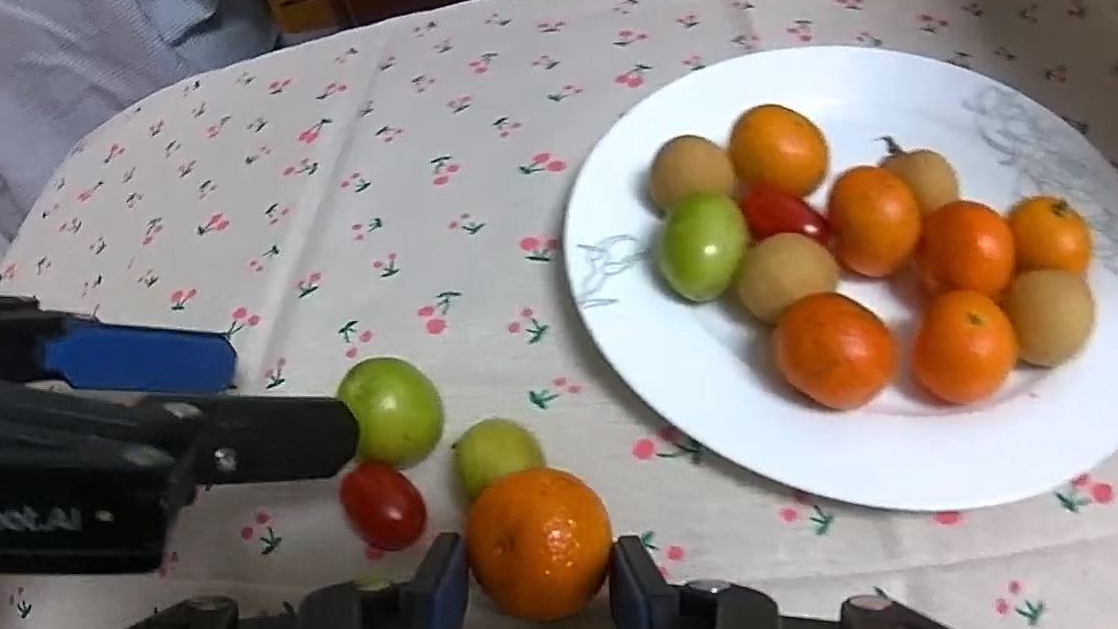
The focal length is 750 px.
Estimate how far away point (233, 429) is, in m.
0.138
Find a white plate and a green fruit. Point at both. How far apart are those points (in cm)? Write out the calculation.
White plate: at (697, 361), depth: about 20.0 cm
Green fruit: at (397, 406), depth: about 19.6 cm
Difference in the image plane: about 8.2 cm
Depth difference = 20.0 - 19.6 = 0.4 cm
Distance = sqrt(difference in the image plane^2 + depth difference^2) = sqrt(8.2^2 + 0.4^2) = 8.2 cm
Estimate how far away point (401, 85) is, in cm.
33.9
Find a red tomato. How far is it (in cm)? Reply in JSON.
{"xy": [381, 501], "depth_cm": 19.2}
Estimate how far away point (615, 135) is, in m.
0.260
